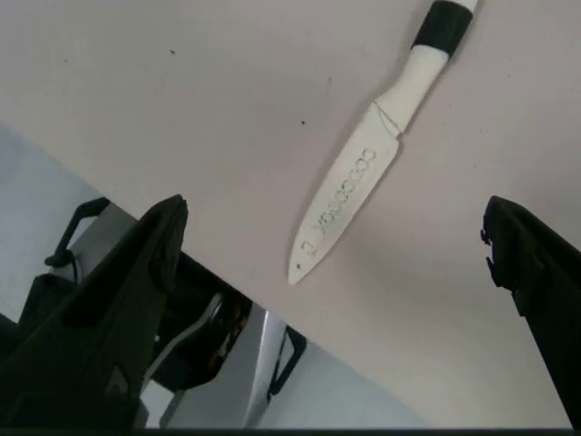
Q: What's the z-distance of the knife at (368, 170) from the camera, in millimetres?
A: Maybe 228 mm.
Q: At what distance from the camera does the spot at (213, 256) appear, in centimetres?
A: 25.3 cm, roughly.
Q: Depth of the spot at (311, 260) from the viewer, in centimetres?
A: About 23.9 cm from the camera.
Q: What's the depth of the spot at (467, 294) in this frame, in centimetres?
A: 23.1 cm or so.
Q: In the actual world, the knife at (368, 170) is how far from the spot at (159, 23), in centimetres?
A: About 15.9 cm, straight-line.
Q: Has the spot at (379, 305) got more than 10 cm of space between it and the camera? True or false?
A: True
